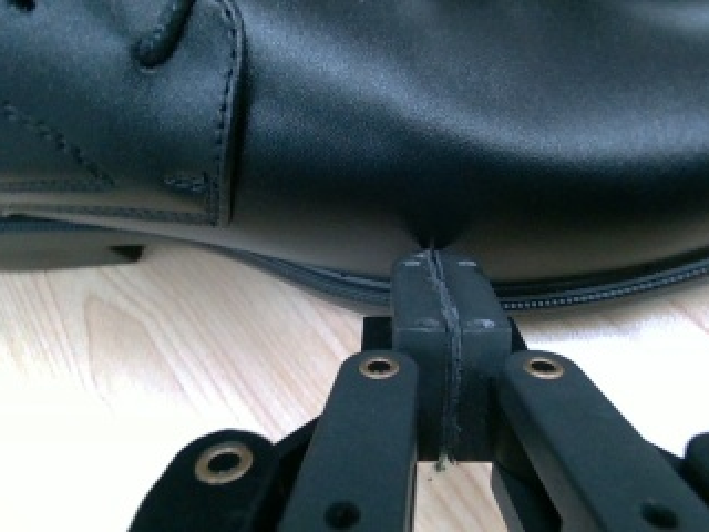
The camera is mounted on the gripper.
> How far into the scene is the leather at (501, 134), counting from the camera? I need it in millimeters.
Approximately 83 mm
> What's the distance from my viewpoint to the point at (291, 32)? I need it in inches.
Approximately 3.3 in
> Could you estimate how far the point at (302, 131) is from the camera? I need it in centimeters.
Approximately 8.6 cm
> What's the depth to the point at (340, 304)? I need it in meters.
Approximately 0.143 m
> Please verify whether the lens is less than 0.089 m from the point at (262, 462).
Yes
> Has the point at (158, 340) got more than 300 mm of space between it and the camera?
No
